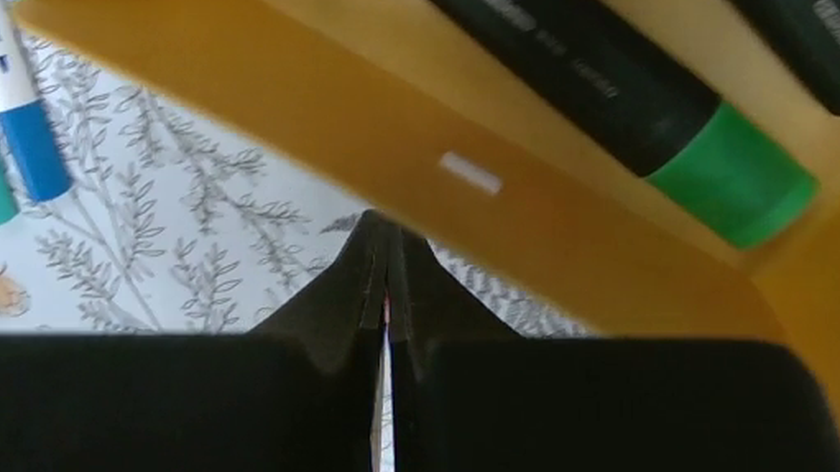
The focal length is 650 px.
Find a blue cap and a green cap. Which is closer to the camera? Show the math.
Blue cap: at (27, 132), depth ≈ 19.3 cm
Green cap: at (732, 178), depth ≈ 15.2 cm
Depths: 15.2 < 19.3
Closer: green cap
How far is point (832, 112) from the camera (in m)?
0.152
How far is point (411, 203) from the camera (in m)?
0.121
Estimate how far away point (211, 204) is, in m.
0.199
